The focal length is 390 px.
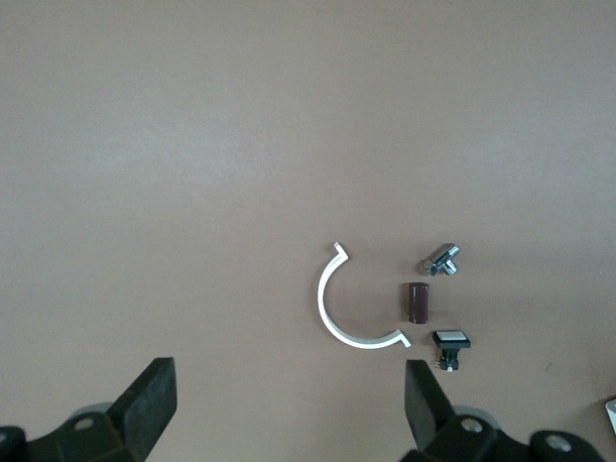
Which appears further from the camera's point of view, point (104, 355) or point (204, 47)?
point (104, 355)

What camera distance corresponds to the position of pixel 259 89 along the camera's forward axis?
59.9cm

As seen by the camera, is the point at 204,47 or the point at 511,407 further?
the point at 511,407

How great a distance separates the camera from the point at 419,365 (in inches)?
5.72

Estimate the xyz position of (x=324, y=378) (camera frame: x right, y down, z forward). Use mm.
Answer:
(27, 244, 642)

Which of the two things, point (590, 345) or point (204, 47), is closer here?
point (204, 47)

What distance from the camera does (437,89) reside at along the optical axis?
1.957 ft

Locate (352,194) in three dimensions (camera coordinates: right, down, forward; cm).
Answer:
(7.0, -5.7, 61.3)

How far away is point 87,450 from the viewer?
9.6 cm

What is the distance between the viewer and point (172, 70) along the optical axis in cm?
59.7

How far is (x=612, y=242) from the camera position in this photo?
0.616 metres

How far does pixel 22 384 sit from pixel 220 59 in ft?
2.035

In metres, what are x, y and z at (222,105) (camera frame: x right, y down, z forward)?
(-0.131, -0.192, 0.602)

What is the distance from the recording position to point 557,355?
0.635 meters

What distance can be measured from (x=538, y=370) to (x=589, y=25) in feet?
1.802

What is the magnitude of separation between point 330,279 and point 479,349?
0.898ft

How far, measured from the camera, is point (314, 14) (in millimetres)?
588

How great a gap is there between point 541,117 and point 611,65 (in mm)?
129

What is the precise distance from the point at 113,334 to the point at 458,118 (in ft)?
2.133

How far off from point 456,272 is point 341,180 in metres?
0.237

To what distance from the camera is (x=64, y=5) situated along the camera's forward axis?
0.590m
